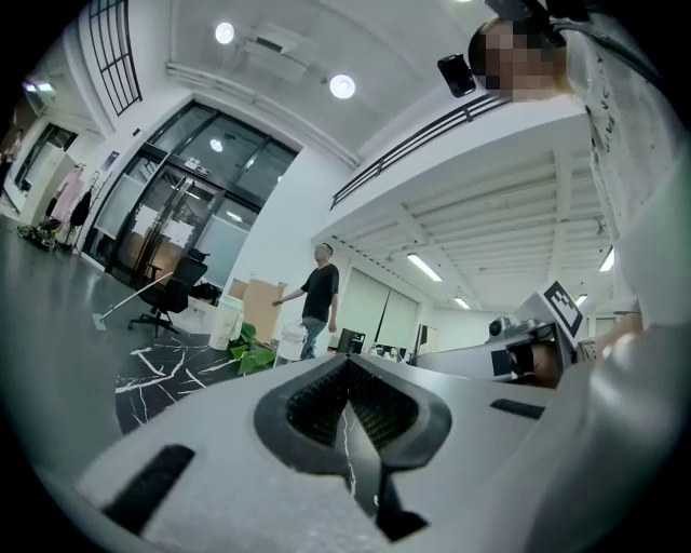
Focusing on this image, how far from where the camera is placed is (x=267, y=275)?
9.653 ft

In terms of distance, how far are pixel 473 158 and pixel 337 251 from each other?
10.565 feet

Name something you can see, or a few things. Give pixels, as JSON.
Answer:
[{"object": "table", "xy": [162, 372]}]

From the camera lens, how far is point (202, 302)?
1.944 meters

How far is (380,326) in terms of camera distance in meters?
4.759

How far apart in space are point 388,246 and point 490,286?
302.2 centimetres

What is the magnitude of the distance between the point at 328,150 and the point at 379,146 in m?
1.301

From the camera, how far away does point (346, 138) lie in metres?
3.411

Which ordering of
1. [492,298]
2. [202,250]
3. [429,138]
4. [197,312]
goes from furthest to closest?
1. [492,298]
2. [202,250]
3. [197,312]
4. [429,138]

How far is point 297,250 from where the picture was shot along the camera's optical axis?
328.9cm

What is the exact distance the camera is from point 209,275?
8.543ft

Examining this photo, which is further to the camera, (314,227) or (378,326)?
(378,326)

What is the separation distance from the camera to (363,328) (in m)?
4.380

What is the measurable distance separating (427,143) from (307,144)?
10.632ft

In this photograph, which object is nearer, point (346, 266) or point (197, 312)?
point (197, 312)

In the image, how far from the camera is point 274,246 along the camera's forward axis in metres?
3.038

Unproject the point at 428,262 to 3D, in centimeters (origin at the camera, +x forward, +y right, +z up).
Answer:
(286.5, 150.5, 23.3)

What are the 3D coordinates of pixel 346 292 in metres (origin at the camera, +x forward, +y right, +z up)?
(4.106, -0.035, -0.423)
